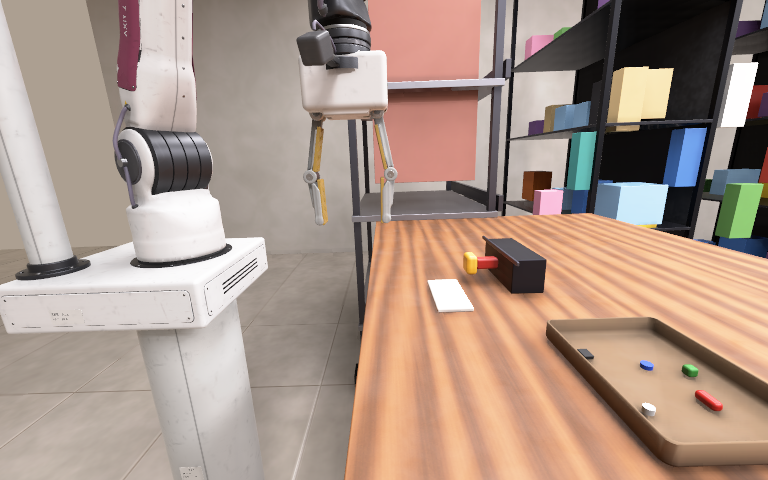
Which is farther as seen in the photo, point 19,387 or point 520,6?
point 520,6

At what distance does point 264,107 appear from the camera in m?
3.377

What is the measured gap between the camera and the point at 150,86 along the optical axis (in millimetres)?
490

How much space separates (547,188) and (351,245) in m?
2.120

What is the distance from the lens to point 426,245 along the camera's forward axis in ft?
3.037

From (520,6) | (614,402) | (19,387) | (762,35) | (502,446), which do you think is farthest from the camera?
(520,6)

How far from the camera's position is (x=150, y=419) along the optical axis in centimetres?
136.4

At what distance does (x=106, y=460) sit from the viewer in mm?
1179

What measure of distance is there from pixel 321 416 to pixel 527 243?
109.3 cm

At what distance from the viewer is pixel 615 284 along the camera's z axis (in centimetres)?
60.8

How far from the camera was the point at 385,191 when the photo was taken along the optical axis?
1.309 ft

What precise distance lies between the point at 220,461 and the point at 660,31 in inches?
114.44

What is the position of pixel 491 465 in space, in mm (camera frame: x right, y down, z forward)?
(88, 185, 261)

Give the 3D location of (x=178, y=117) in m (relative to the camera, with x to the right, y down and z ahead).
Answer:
(-0.350, -0.209, 0.541)

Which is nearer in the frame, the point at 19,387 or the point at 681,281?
the point at 681,281

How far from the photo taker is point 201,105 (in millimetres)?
3372

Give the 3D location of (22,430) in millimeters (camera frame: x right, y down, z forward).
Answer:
(-1512, 797, 1329)

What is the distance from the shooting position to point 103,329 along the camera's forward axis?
0.486 metres

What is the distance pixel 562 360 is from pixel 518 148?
352.7 centimetres

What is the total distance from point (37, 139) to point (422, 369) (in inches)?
26.46

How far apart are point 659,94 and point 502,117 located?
1832 millimetres

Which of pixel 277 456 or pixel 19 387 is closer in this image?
pixel 277 456

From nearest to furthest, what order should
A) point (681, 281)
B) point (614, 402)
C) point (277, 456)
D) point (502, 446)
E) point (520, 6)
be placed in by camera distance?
point (502, 446)
point (614, 402)
point (681, 281)
point (277, 456)
point (520, 6)
